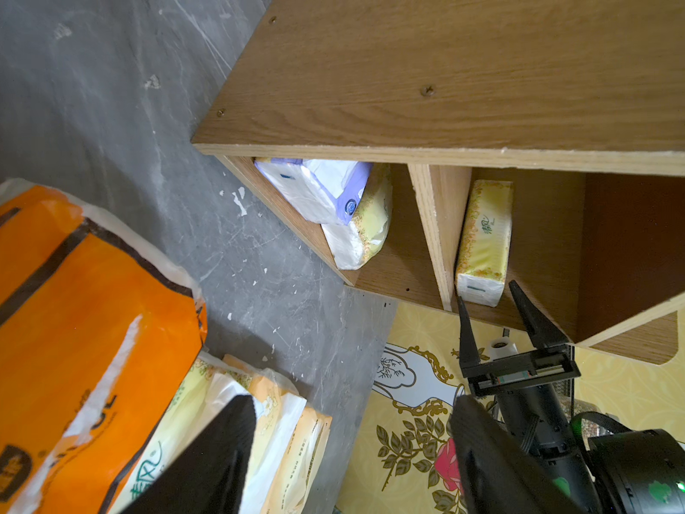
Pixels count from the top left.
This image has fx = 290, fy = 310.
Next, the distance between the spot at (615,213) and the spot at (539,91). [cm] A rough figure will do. Roughly 28 cm.
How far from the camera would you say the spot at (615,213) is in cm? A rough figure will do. The depth is 30 cm.
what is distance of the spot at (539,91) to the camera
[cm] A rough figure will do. That's 12 cm.
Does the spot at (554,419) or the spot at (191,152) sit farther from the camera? The farther one is the spot at (554,419).
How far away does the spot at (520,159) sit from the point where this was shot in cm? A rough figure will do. Roughly 11 cm.
